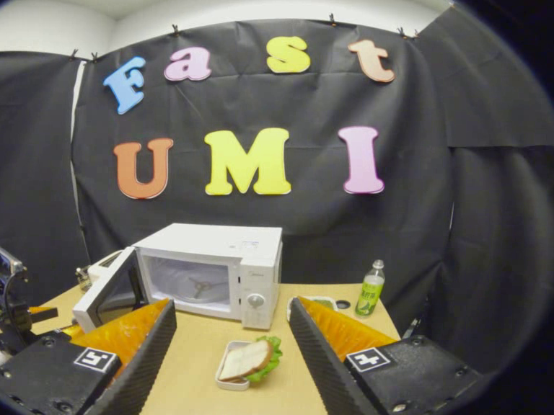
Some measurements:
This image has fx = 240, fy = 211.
Operator: depth of the spot at (161, 100)
Give it in inches. Leave out the unit.
Robot: 33.1
Operator: Would you say the spot at (185, 246) or the spot at (396, 98) is farther from the camera?
Robot: spot at (396, 98)
Operator: From where this photo was taken, how far away is the spot at (392, 197)? Give it in inches. Leave out the unit.
Robot: 34.9
Operator: distance between the spot at (298, 110) and the spot at (161, 100)? Give it in inches. Leave out the unit.
Robot: 24.0
Operator: Can you measure the spot at (418, 172) to the spot at (396, 98)? Give it in inches. Leave out the unit.
Robot: 14.5
Operator: In this picture, how far from the camera is the spot at (148, 94)? Give it in inches. Leave out the unit.
Robot: 32.7
